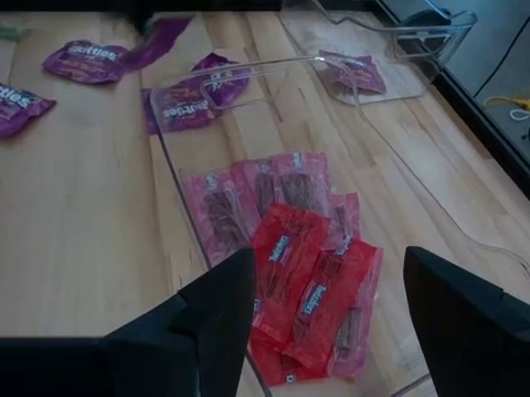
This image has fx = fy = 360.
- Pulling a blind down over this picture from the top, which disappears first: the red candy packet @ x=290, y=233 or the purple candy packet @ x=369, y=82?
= the purple candy packet
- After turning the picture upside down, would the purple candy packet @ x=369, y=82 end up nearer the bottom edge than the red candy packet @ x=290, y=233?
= yes
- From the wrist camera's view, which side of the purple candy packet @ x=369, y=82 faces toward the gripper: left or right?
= left
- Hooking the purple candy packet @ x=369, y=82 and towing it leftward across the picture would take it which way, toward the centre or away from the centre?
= toward the centre
